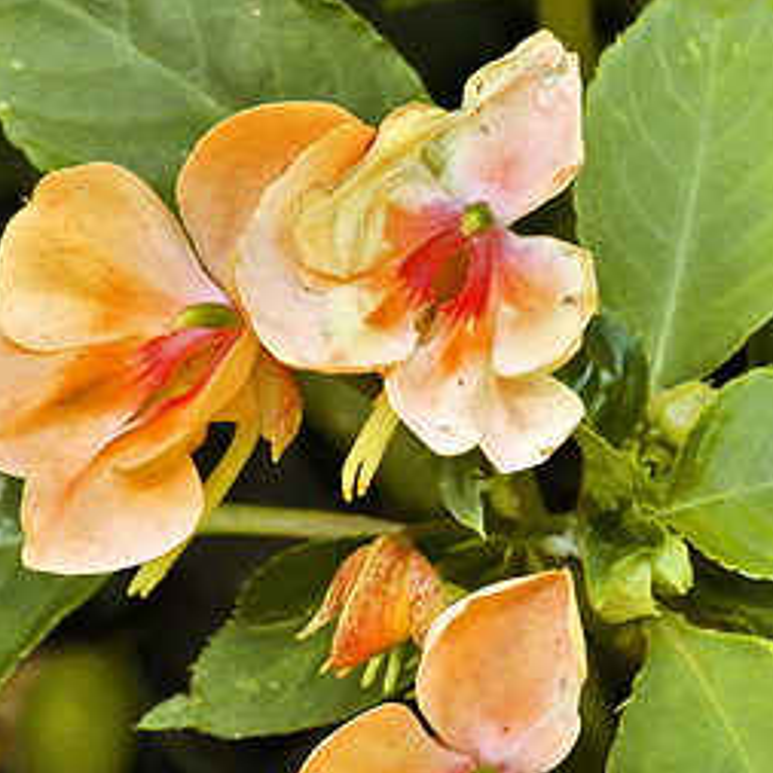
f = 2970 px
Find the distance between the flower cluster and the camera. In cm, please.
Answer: 27.1
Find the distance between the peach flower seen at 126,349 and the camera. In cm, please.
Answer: 28.3
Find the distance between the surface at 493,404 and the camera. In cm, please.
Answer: 27.2
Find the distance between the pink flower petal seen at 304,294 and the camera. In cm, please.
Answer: 27.2
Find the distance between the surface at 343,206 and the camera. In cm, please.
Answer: 26.8
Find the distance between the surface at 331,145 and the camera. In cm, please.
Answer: 26.9
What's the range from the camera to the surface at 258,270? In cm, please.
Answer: 27.0
